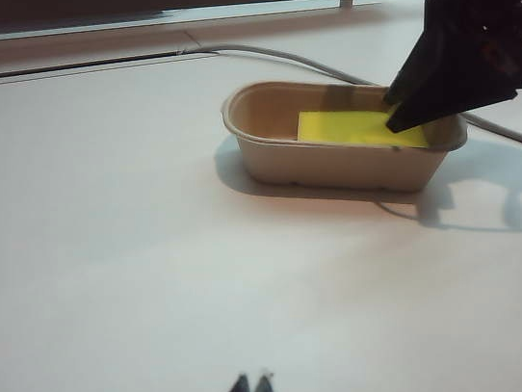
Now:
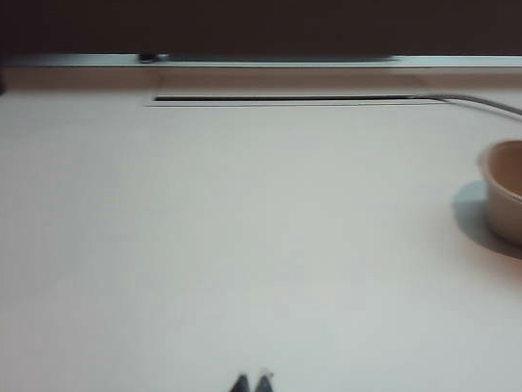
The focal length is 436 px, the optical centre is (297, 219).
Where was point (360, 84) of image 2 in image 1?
[125, 45]
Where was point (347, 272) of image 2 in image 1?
[94, 250]
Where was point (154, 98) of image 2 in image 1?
out of view
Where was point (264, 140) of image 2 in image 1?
[1, 122]
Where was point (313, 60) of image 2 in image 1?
[67, 24]
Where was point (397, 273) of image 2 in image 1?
[151, 238]
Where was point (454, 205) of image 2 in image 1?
[216, 157]
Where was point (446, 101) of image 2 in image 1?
[216, 53]
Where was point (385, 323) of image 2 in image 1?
[133, 293]
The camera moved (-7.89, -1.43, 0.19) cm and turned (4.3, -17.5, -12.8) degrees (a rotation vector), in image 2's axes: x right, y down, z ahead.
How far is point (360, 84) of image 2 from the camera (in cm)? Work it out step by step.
In image 1: (125, 45)
Lens distortion: small
With the camera's turn undone = (125, 45) rotated by (-4.3, 17.5, 12.8) degrees = (303, 74)
Parallax in x = 303 - 360 = -57 px
Pixels from centre = 303 - 297 = 6 px
Depth = (focal length × move right - pixels from centre × move ahead) / parallax = (436 × (-7.89) - 6 × 0.19) / (-57) = (-3440.04 - 1.14) / (-57) = -3441.18 / (-57) = 60.4 cm
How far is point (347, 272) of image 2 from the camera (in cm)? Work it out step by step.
In image 1: (94, 250)
Lens distortion: small
With the camera's turn undone = (94, 250) rotated by (-4.3, 17.5, 12.8) degrees = (233, 251)
Parallax in x = 233 - 347 = -114 px
Pixels from centre = 233 - 297 = -64 px
Depth = (focal length × move right - pixels from centre × move ahead) / parallax = (436 × (-7.89) - (-64) × 0.19) / (-114) = (-3440.04 - (-12.16)) / (-114) = -3427.88 / (-114) = 30.1 cm
